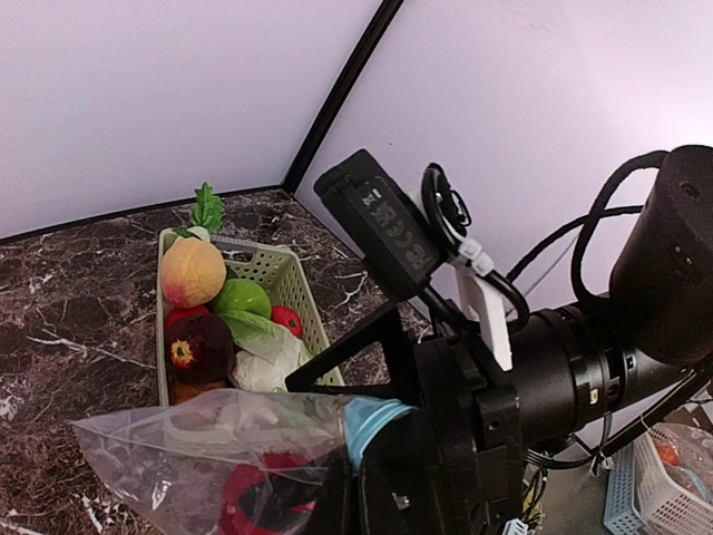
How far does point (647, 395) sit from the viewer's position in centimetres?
12.8

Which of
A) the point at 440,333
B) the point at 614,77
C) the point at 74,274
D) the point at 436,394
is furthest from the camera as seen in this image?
the point at 614,77

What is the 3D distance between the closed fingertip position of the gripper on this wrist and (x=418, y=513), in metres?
0.024

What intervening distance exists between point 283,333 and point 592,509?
28.40 inches

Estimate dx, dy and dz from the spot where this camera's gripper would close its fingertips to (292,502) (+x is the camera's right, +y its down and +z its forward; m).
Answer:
(-0.021, 0.026, 0.021)

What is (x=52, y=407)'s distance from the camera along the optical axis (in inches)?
11.92

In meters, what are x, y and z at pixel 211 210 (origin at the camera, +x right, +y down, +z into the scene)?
(-0.181, -0.078, 0.485)

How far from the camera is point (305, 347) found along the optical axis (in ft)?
1.653

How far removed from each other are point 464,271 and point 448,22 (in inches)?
30.12

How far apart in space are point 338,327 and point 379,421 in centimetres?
54.1

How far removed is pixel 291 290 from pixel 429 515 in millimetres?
483

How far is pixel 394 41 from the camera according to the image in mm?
741

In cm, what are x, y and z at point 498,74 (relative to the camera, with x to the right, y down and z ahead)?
(29.9, -38.4, 64.7)

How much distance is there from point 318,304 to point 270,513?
53.5cm

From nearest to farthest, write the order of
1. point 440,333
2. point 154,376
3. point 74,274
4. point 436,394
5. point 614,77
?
point 436,394
point 440,333
point 154,376
point 74,274
point 614,77

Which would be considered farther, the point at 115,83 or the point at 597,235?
the point at 597,235

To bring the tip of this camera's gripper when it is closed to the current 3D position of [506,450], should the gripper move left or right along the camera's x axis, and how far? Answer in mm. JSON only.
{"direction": "right", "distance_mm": 48}

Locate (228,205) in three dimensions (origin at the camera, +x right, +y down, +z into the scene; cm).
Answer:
(-23.7, -12.7, 73.9)

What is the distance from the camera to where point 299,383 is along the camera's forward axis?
211mm

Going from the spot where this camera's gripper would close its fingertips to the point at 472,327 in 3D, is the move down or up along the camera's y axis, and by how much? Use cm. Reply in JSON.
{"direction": "up", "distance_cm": 3.1}

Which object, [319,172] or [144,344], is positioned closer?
[144,344]

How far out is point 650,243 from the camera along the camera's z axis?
92 millimetres

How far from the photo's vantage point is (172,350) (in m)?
0.315

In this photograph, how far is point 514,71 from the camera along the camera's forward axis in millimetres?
630

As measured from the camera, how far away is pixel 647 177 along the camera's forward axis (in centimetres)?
53.6

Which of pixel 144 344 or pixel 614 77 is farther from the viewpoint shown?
pixel 614 77

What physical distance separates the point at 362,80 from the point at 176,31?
47.1cm
